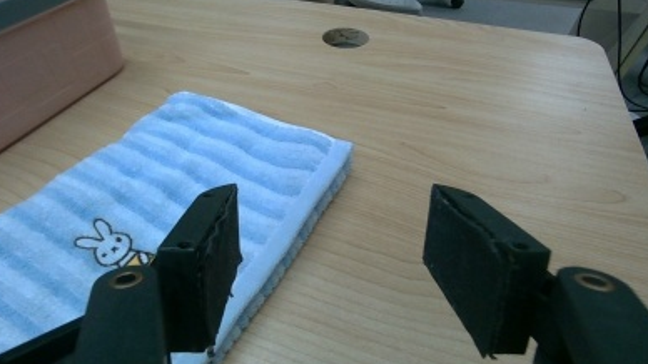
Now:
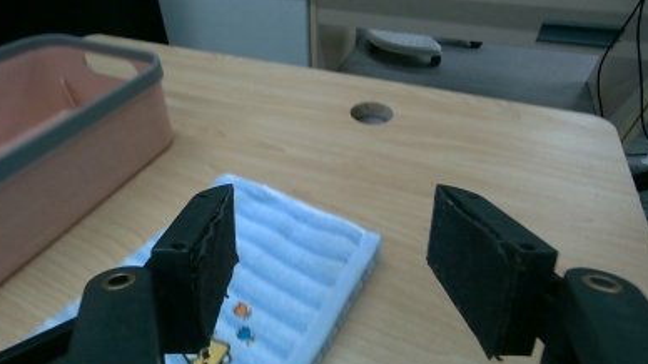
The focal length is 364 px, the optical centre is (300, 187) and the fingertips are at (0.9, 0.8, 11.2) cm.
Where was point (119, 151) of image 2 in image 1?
[54, 66]
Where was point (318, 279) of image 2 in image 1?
[281, 190]
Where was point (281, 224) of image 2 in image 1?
[241, 138]
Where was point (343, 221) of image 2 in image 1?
[310, 130]
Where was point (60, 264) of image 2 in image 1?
out of view
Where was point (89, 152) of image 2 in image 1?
[13, 61]
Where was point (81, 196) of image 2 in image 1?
[7, 115]
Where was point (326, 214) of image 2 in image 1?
[291, 125]
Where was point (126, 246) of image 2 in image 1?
[62, 168]
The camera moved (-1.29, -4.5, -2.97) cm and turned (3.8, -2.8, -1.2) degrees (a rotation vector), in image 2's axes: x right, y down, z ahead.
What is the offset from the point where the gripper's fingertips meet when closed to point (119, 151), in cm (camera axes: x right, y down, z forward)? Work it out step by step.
Match in image 1: (54, 66)
Lens distortion: small
Corrected for the turn = (54, 66) rotated by (-3.8, 2.8, 1.2) degrees = (86, 91)
Parallax in y = 91 − 151 = -60 px
Pixels from centre = 91 − 187 = -96 px
Depth = (focal length × move down − pixels from centre × move ahead) / parallax = (364 × (-4.5) − (-96) × (-2.97)) / (-60) = (-1638 − 285.12) / (-60) = -1923.12 / (-60) = 32.1 cm
Right of the camera ≈ -16.2 cm
Down from the camera ≈ -3.3 cm
From the fingertips = (right, down, depth) − fingertips = (-16.2, -3.3, 32.1) − (0.9, 0.8, 11.2) = (-17.1, -4.1, 20.9) cm
Between the fingers? no
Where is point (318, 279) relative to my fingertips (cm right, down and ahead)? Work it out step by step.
Match in image 1: (281, 190)
Lens distortion: small
Corrected for the turn = (281, 190) rotated by (-3.8, 2.8, 1.2) degrees = (298, 214)
Parallax in y = 214 − 279 = -65 px
Pixels from centre = 214 − 187 = 27 px
Depth = (focal length × move down − pixels from centre × move ahead) / parallax = (364 × (-4.5) − 27 × (-2.97)) / (-65) = (-1638 − (-80.19)) / (-65) = -1557.81 / (-65) = 24.0 cm
Right of the camera = (x − centre x) × depth / focal length = (318 − 300) × 24.0 / 364 = 1.2 cm
Down from the camera = (y − centre y) × depth / focal length = (279 − 187) × 24.0 / 364 = 6.1 cm
From the fingertips = (right, down, depth) − fingertips = (1.2, 6.1, 24.0) − (0.9, 0.8, 11.2) = (0.3, 5.3, 12.8) cm
Between the fingers? no
